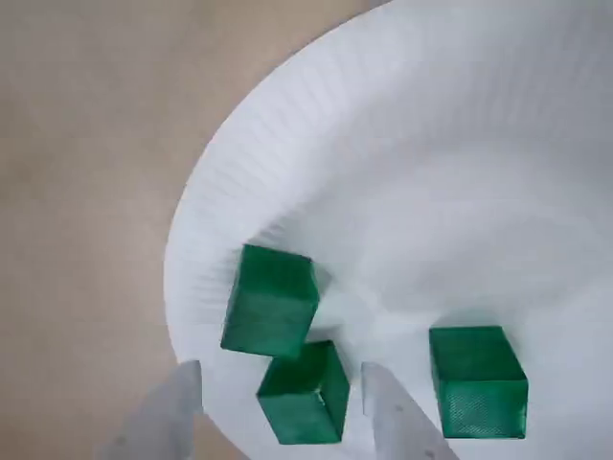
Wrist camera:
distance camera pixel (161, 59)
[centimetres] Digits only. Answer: 8.7
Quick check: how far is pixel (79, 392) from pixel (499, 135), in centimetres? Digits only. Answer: 18.7
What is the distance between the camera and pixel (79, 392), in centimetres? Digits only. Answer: 15.5
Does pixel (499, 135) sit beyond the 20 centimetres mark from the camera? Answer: no
